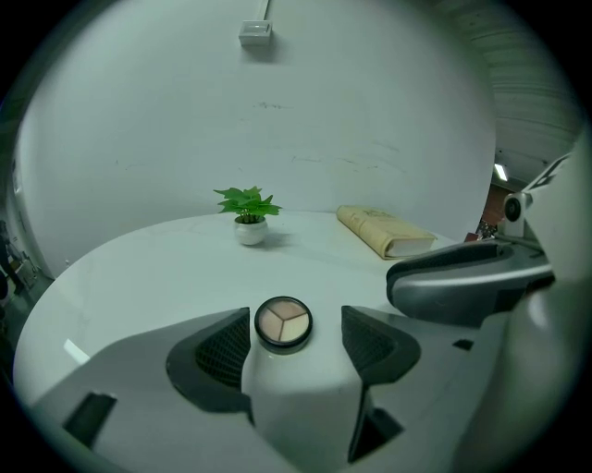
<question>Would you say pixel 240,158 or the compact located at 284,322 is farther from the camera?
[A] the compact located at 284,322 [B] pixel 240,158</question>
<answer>B</answer>
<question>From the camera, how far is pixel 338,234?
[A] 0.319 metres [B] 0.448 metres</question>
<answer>A</answer>
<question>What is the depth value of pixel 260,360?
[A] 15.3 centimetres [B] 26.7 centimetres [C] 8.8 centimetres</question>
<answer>C</answer>
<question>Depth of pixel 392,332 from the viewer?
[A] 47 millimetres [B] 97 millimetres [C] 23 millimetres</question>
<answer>A</answer>
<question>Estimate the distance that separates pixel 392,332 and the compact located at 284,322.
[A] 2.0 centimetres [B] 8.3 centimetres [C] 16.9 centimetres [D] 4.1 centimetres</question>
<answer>B</answer>
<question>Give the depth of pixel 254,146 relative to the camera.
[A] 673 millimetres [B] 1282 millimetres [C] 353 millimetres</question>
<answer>C</answer>
